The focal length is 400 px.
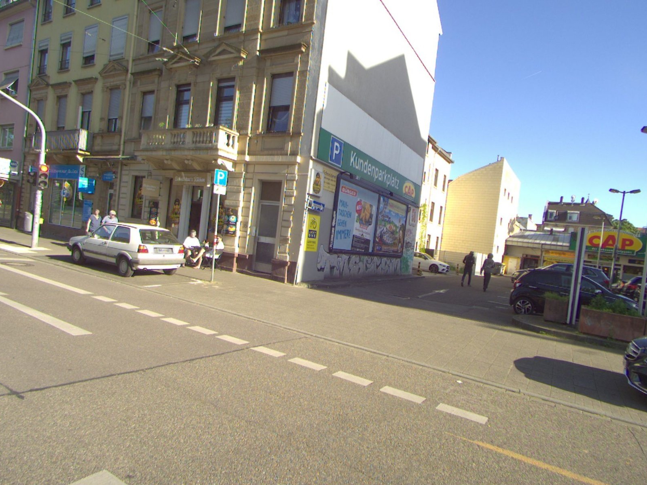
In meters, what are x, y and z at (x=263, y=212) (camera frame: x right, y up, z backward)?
(-2.19, 1.05, -14.52)

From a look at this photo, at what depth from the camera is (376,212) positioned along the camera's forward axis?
1796 centimetres

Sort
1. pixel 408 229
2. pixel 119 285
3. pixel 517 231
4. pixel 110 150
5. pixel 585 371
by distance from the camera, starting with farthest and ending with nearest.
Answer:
pixel 517 231
pixel 408 229
pixel 110 150
pixel 119 285
pixel 585 371

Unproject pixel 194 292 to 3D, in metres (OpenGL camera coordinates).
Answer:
(-3.26, -1.22, -10.16)

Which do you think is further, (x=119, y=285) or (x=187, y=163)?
(x=187, y=163)

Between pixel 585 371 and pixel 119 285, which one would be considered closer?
pixel 585 371

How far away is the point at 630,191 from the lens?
24088 millimetres

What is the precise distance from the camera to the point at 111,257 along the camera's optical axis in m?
11.4

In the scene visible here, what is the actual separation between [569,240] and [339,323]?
172ft

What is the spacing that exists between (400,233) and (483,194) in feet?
89.8

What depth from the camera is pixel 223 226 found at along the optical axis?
15.4 metres

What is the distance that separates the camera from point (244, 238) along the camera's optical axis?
47.7 feet

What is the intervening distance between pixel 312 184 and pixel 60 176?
15785mm

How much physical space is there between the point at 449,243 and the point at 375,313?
125 feet

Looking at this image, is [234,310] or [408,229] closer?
[234,310]

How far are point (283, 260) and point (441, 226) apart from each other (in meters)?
35.4

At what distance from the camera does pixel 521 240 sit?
162ft

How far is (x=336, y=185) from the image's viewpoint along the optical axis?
1481cm

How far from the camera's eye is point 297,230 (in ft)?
43.8

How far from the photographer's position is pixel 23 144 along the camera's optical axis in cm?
2354

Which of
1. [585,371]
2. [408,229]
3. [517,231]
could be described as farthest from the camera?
[517,231]

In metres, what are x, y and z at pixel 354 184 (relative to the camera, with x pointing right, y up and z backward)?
(1.22, 2.21, -15.95)

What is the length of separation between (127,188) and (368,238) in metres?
11.1
